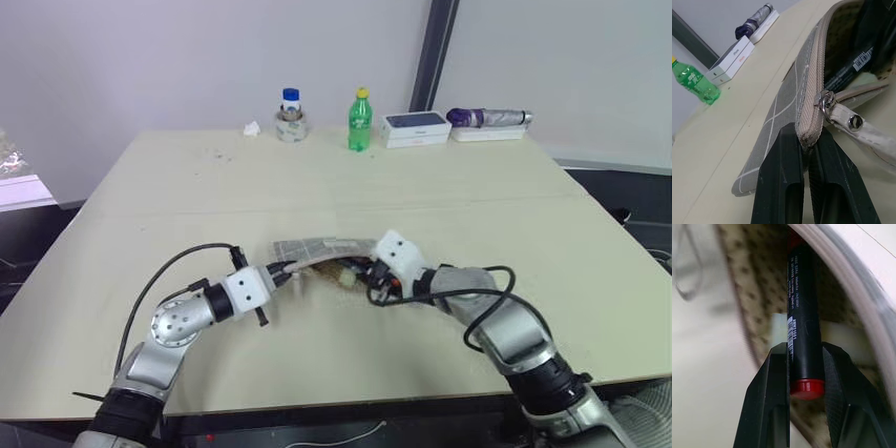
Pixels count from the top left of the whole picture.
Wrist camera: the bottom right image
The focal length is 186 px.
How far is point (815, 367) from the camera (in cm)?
8.6
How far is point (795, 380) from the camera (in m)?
0.085
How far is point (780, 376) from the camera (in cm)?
6.8
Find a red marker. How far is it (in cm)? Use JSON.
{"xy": [804, 345], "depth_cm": 9.1}
